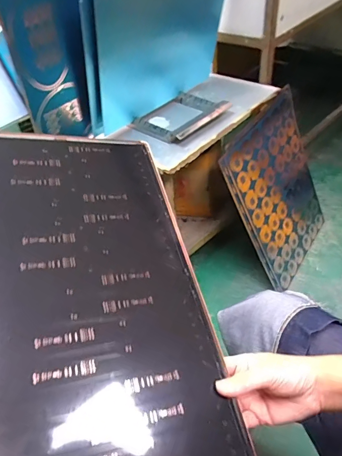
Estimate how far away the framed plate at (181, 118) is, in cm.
95.8
